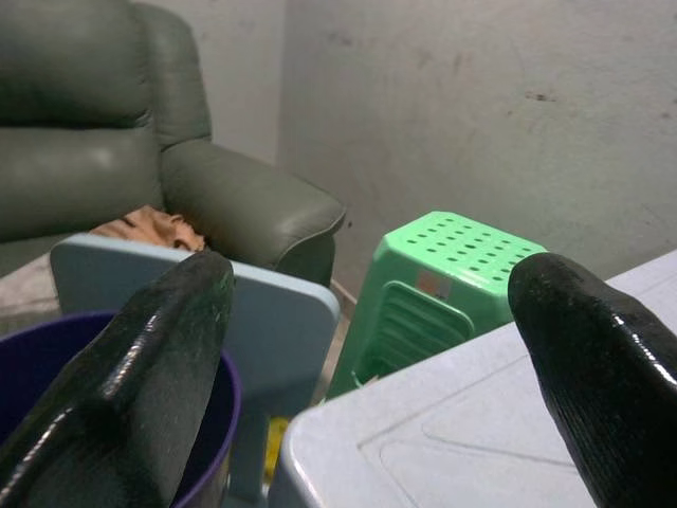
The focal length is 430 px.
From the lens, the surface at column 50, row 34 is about 878 millimetres away.
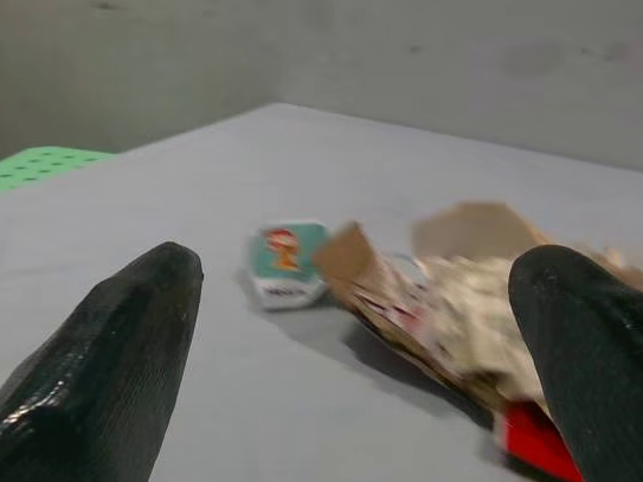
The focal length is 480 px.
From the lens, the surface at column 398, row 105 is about 866 millimetres away.
